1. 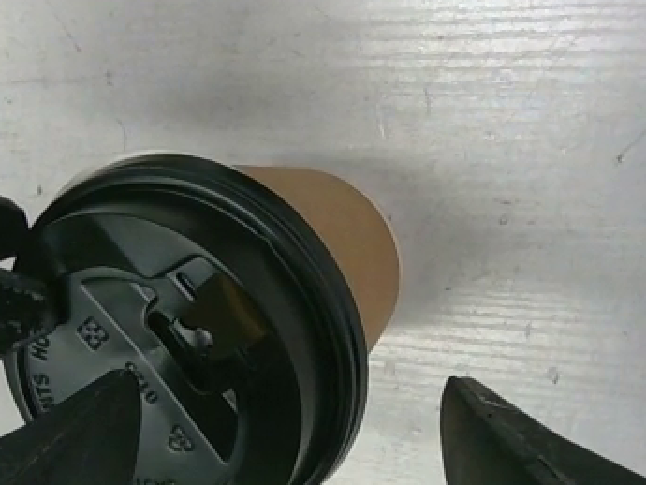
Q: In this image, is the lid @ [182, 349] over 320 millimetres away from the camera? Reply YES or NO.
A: NO
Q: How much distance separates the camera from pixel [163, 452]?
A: It's roughly 158 millimetres from the lens.
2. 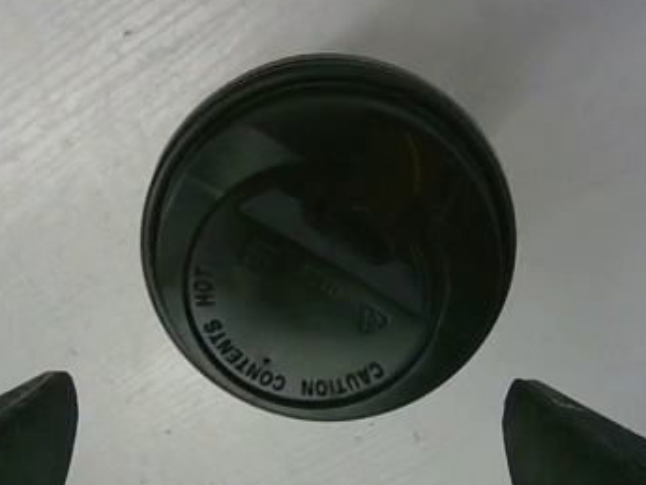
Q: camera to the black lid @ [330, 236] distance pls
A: Its depth is about 165 millimetres.
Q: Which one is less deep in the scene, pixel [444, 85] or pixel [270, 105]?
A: Pixel [270, 105], it seems.
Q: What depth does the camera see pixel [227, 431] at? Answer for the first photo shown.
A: Its depth is about 150 millimetres.
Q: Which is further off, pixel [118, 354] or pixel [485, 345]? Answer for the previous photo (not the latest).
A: My answer is pixel [485, 345].
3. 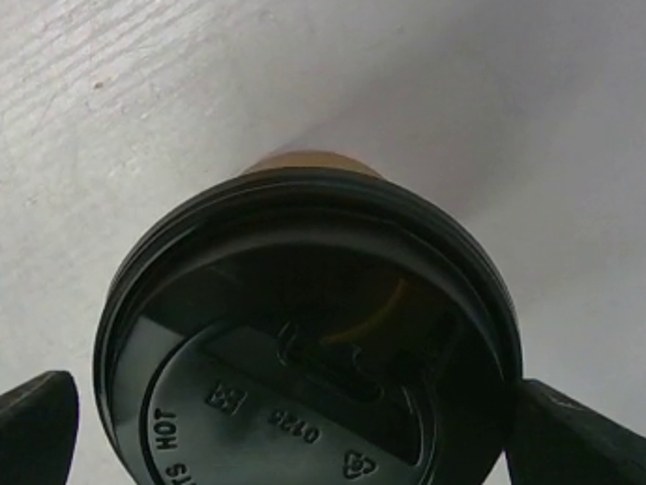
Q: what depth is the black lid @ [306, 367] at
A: Roughly 140 millimetres.
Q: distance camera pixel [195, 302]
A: The depth is 134 millimetres.
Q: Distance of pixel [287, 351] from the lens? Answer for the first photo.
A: Its depth is about 139 millimetres.
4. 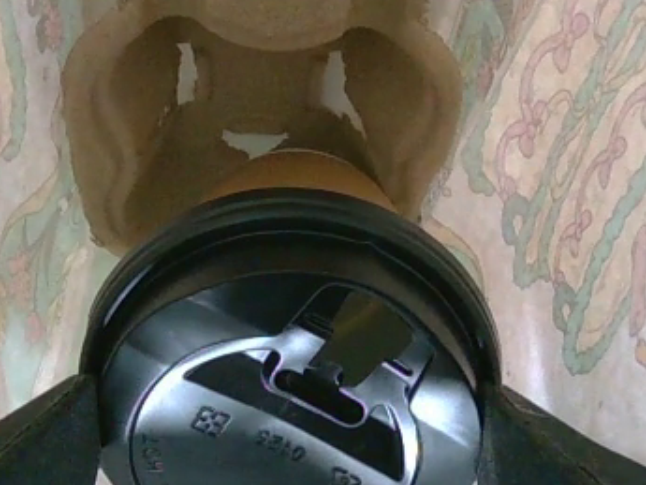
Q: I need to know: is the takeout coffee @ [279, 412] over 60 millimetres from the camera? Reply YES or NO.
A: YES
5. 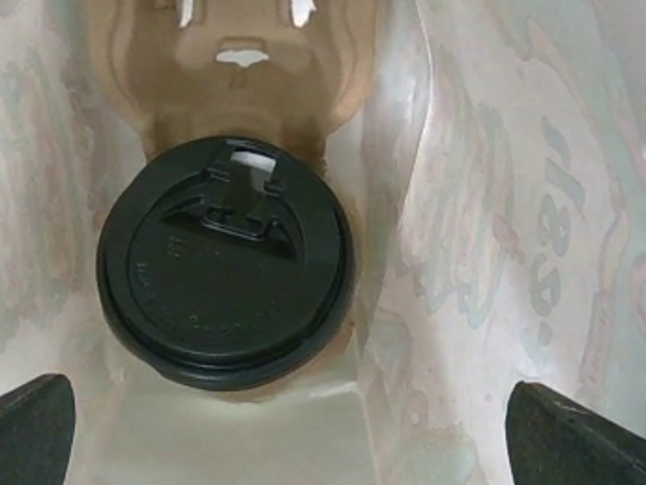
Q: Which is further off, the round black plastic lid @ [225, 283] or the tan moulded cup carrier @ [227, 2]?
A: The tan moulded cup carrier is further away.
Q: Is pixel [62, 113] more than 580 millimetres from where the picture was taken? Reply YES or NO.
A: NO
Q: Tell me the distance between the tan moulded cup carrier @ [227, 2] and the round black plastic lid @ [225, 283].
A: Approximately 122 millimetres.
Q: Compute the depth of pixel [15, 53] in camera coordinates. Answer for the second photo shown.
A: About 251 millimetres.
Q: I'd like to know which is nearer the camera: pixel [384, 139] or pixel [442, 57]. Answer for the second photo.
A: Pixel [384, 139] is nearer the lens.
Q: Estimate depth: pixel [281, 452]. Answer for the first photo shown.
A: It's roughly 145 millimetres from the lens.
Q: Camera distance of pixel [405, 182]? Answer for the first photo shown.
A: 236 millimetres.
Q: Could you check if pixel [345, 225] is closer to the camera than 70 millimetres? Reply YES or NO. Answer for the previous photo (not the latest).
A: NO
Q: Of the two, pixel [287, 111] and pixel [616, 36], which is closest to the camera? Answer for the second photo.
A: That's pixel [287, 111].
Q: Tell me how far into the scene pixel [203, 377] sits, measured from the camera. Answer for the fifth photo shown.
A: That's 235 millimetres.
